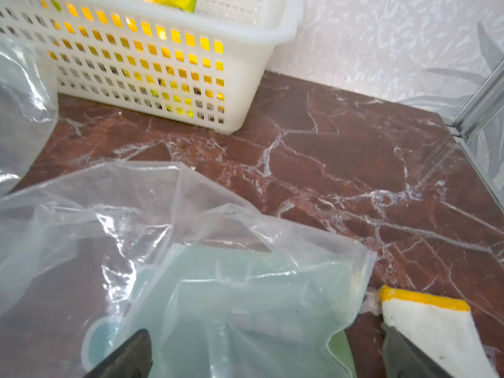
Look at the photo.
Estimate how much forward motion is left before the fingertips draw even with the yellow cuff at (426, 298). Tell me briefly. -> Roughly 2.5 inches ahead of the tips.
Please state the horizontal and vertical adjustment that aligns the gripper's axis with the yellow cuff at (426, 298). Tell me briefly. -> Go 4.6 inches right and 1.7 inches down.
